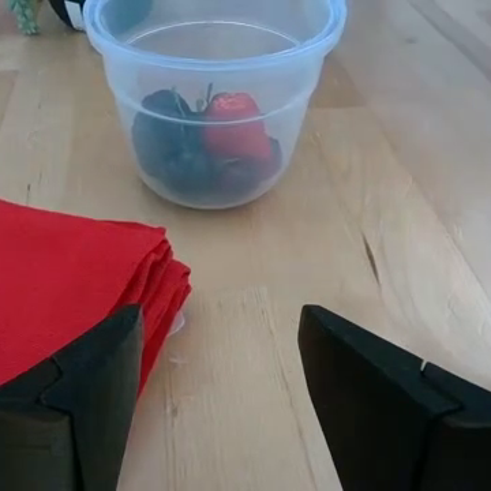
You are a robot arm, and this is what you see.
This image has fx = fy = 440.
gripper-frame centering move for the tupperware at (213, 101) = right: 0.1 centimeters, then up: 5.1 centimeters
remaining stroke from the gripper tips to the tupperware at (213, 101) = 7.9 centimeters
